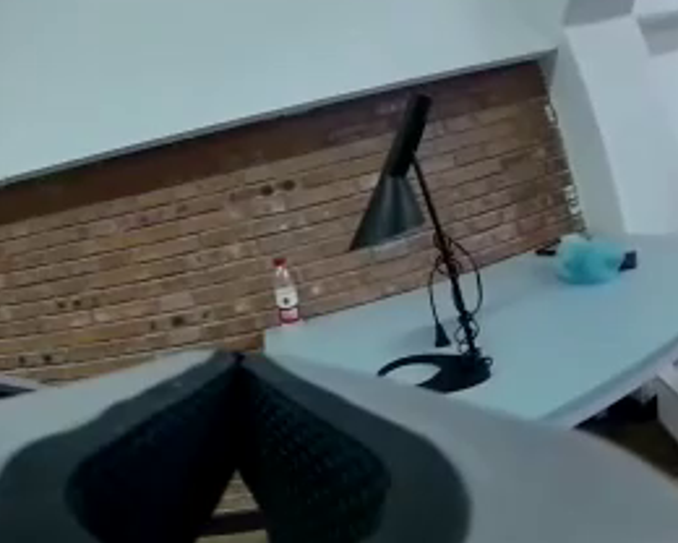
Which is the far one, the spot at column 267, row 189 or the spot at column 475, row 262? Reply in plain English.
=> The spot at column 475, row 262 is deeper.
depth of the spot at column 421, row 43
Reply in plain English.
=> It's about 1164 millimeters away.
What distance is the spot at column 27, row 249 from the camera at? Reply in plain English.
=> 1094 millimeters from the camera.
